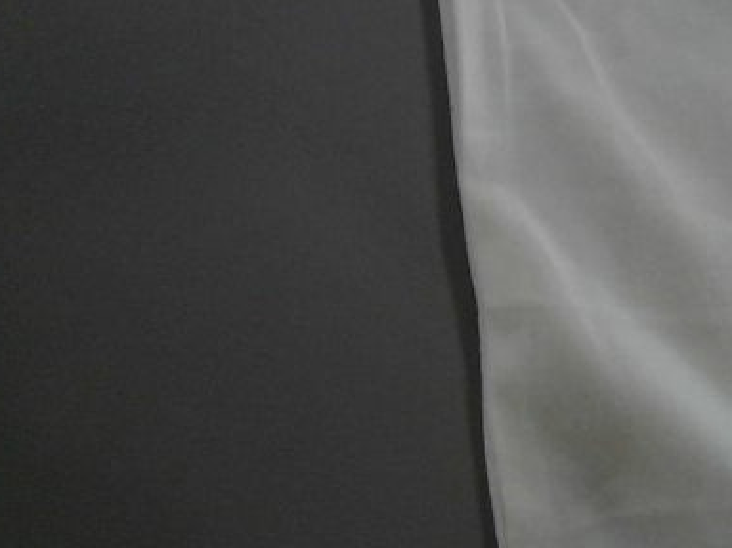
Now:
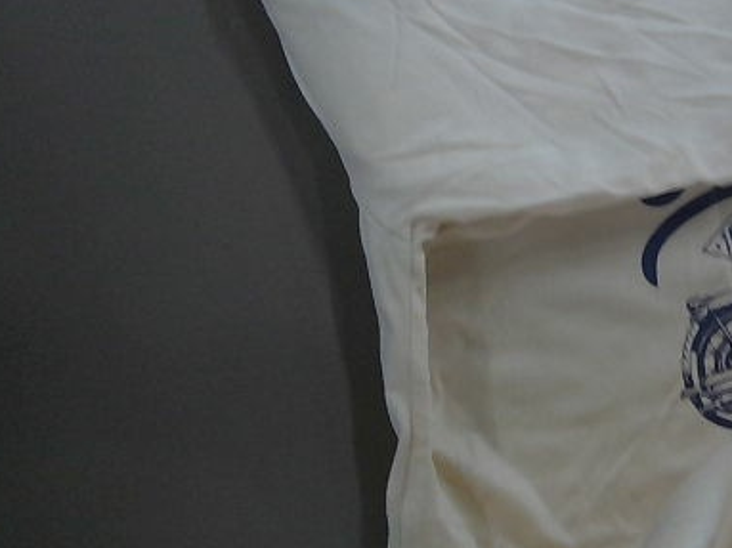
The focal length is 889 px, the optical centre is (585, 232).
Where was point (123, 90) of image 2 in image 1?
out of view
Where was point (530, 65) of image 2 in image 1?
out of view
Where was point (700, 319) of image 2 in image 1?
out of view
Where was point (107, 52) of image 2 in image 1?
out of view
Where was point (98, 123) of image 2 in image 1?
out of view
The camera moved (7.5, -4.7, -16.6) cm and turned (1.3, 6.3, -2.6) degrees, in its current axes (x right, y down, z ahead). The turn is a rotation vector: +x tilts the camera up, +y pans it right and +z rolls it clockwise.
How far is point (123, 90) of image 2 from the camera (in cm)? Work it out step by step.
Same point in image 1: out of view, so can't triangulate
Estimated depth ≈ 32.2 cm
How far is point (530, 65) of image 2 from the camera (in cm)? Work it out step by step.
Same point in image 1: out of view, so can't triangulate
Estimated depth ≈ 36.1 cm
